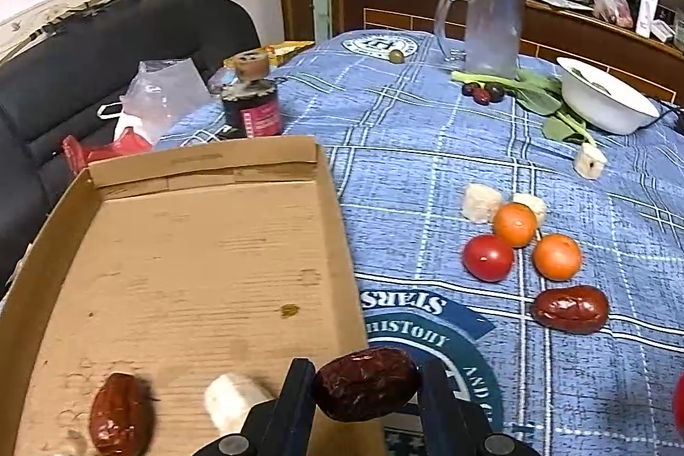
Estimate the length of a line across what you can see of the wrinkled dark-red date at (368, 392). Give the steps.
Actual size: about 2.0 cm
Endpoints: (354, 352), (377, 417)
Size in pixels = sqrt((377 - 354)^2 + (417 - 352)^2) = 69 px
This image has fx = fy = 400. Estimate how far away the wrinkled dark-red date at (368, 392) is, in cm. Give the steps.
Distance from the camera = focal length * actual size / size in pixels = 400 * 2.0 / 69 = 11.6 cm
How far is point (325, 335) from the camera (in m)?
0.21
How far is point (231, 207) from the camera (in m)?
0.29
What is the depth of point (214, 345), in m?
0.20
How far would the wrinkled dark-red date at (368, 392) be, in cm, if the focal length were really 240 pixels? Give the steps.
Distance from the camera = focal length * actual size / size in pixels = 240 * 2.0 / 69 = 7.0 cm
